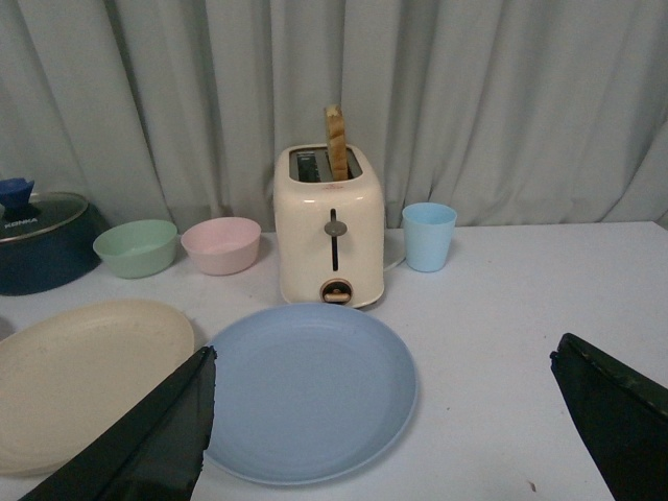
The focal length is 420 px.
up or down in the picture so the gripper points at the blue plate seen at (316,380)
down
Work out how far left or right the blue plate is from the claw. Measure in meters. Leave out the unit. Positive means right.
-0.027
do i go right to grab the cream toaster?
nope
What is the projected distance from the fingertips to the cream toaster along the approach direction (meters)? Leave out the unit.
0.336
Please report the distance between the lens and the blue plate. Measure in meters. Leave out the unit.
0.433
